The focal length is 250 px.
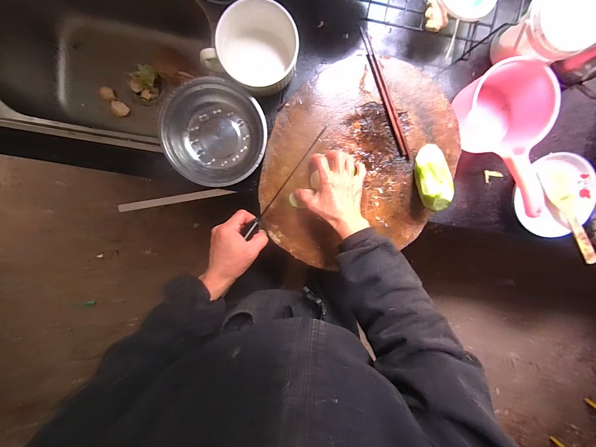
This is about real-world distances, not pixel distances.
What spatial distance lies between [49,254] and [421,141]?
1747 millimetres

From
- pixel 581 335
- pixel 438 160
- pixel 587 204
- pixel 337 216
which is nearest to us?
pixel 337 216

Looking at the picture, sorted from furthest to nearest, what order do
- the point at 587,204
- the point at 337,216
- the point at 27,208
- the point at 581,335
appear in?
the point at 581,335 → the point at 27,208 → the point at 587,204 → the point at 337,216

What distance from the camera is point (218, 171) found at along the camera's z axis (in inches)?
21.85

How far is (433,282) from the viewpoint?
1.318 meters

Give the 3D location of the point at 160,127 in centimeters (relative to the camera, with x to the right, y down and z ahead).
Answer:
(-26.4, -18.4, 48.1)

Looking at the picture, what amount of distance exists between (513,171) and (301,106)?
0.435 meters

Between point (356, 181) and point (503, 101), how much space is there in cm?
40.3

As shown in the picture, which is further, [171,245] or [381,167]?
[171,245]

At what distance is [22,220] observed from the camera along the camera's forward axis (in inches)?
47.57

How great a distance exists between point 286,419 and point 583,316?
6.156 feet

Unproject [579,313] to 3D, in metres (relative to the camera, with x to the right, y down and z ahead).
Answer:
(1.468, 0.471, 1.306)

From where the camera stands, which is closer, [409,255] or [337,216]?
[337,216]

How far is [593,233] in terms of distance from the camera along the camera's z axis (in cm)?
55.1

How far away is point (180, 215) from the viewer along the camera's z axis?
135.8cm

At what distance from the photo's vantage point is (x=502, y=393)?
1399 millimetres

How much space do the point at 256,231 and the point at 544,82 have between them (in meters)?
0.608

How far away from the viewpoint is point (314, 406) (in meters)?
0.209

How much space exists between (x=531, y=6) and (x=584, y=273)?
137.2 centimetres

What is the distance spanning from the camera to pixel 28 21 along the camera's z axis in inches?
22.13

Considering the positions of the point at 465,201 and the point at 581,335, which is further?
the point at 581,335

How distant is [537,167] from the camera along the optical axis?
550mm

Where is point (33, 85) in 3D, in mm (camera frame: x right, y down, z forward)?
(-630, -330, 597)
